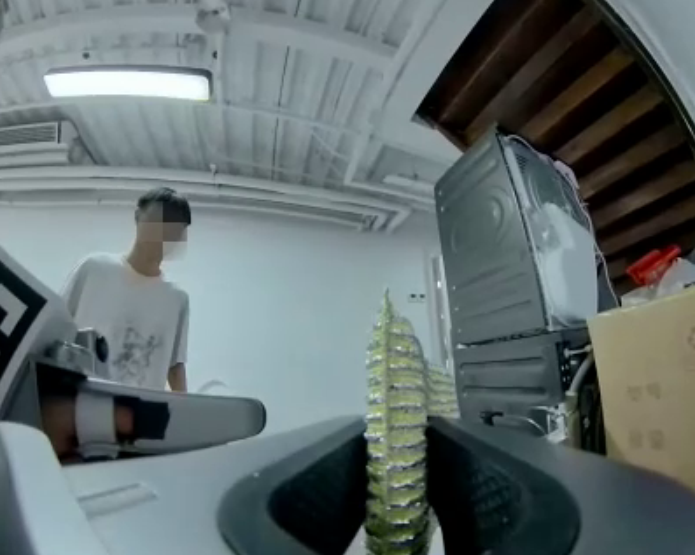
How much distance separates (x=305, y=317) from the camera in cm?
232.4

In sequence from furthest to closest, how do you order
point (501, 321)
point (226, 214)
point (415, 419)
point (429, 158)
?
point (226, 214) → point (429, 158) → point (501, 321) → point (415, 419)

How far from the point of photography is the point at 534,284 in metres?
0.661

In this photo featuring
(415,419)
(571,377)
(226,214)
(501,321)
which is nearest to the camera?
(415,419)

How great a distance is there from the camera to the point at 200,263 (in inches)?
87.36

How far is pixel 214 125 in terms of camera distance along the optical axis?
1.915 metres

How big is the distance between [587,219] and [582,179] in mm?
925

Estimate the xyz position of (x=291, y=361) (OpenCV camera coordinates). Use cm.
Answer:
(-47.9, 69.1, 217.6)

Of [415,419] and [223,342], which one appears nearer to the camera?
[415,419]

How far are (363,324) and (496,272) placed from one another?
173.7cm

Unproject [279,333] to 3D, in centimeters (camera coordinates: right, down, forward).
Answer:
(-57.9, 46.3, 222.3)

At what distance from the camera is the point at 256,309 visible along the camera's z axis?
87.96 inches

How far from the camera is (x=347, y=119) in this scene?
1.880 meters

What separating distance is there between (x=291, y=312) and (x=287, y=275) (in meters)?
0.331

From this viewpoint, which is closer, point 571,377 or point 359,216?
point 571,377

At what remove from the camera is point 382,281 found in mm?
2651

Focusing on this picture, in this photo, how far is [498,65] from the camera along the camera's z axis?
3.674 ft

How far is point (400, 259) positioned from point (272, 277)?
130.4 cm

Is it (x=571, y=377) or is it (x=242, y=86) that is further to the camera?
(x=242, y=86)

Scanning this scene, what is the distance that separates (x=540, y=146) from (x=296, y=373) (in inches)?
88.83

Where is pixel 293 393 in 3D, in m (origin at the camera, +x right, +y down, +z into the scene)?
(-0.469, 0.938, 2.101)

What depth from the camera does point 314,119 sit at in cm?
167.1

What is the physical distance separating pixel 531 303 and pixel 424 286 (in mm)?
2109
